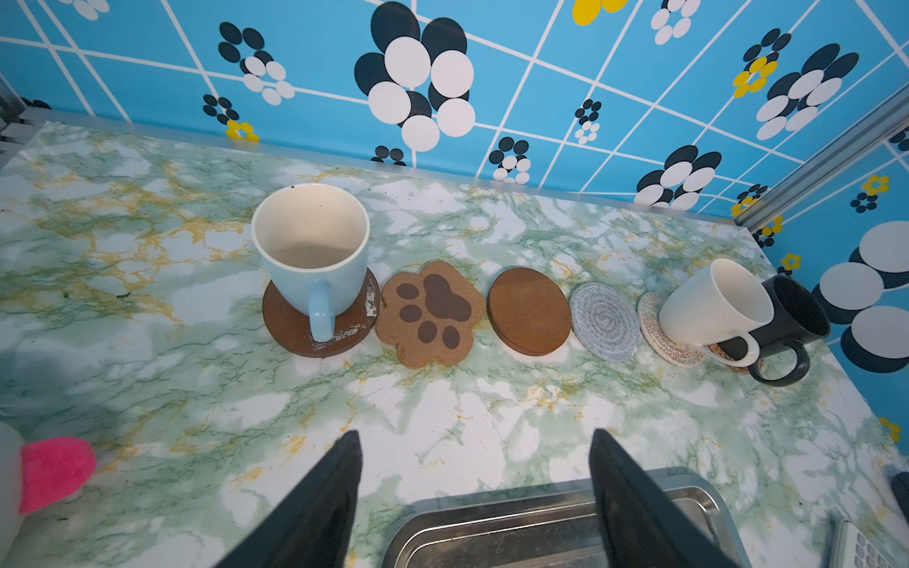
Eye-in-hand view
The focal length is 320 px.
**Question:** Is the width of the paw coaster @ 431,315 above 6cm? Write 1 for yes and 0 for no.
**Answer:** 1

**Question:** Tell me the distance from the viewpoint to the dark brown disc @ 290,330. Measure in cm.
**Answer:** ~31.4cm.

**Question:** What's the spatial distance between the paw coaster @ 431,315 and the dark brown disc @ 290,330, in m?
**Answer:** ~0.143m.

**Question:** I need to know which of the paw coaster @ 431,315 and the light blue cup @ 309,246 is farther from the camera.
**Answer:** The paw coaster.

